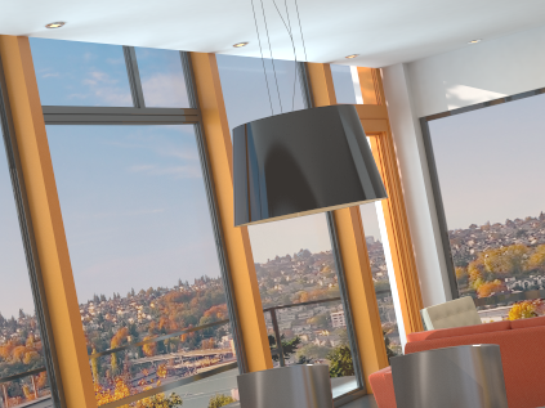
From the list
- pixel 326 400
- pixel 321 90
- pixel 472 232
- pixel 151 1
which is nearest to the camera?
pixel 326 400

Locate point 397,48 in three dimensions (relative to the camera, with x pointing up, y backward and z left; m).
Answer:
(1.45, -10.88, -1.16)

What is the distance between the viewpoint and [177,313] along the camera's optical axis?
336 inches

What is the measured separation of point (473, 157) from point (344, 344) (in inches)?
98.0

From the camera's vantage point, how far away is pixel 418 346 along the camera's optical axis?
6831 mm

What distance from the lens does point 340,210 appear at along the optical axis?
35.7 ft

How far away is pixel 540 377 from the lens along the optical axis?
6.52 meters

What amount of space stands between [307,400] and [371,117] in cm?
681

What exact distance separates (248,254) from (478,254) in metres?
3.50

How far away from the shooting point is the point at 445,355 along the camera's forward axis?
4746 millimetres

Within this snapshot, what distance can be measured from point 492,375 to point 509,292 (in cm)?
726

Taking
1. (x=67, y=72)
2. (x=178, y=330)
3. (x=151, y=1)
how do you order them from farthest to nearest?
(x=178, y=330)
(x=67, y=72)
(x=151, y=1)

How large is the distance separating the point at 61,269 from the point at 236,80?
3202 millimetres

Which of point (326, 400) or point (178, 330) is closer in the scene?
point (326, 400)

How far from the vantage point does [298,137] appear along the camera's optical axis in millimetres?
3932

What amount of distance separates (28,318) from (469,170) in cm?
594

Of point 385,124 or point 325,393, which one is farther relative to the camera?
point 385,124

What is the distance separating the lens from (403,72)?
11891 millimetres

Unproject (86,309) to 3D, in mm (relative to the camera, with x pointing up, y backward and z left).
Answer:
(-716, -7665, 1259)

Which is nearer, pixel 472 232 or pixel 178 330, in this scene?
pixel 178 330

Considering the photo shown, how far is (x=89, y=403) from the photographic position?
7.22m

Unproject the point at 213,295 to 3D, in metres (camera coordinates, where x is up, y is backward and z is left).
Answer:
(-0.72, -8.99, 0.47)

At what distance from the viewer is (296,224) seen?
33.9 feet
